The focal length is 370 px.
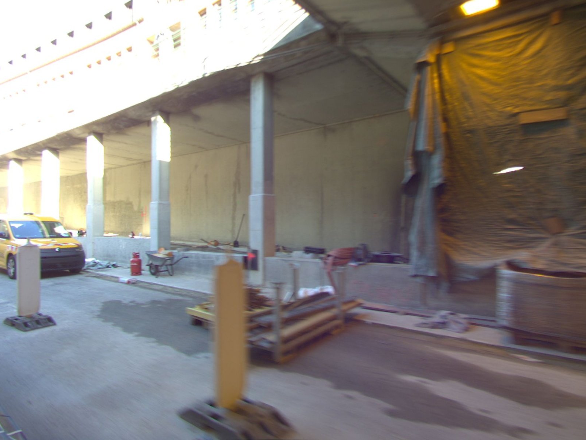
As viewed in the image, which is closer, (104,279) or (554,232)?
(554,232)

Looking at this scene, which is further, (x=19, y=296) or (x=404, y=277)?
(x=19, y=296)

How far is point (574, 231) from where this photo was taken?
4.89 meters

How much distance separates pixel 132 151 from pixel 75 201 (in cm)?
990

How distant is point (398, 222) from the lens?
11232 millimetres

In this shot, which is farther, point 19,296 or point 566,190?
point 19,296

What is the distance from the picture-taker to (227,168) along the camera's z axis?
51.6ft

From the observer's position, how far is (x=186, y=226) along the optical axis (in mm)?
17251

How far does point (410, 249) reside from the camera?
11.0 meters

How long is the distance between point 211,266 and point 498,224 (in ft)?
21.1

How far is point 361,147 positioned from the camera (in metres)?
12.0

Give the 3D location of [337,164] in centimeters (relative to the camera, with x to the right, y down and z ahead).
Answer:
(150, -184, 1254)

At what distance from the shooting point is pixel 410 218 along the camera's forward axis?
1100cm

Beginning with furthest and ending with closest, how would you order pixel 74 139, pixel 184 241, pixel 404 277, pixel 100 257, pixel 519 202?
pixel 184 241
pixel 74 139
pixel 100 257
pixel 404 277
pixel 519 202

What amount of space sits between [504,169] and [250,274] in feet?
17.6

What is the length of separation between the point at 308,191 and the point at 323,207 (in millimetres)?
858

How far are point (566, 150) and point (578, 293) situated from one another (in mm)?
2032

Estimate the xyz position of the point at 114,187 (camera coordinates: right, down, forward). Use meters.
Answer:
(-10.52, -1.83, 21.01)

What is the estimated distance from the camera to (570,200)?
193 inches

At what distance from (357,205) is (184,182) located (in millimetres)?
9162

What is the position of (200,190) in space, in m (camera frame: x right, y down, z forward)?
(-4.26, -1.31, 16.66)

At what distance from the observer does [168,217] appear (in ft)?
35.3

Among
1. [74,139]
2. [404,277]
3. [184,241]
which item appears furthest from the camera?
[184,241]
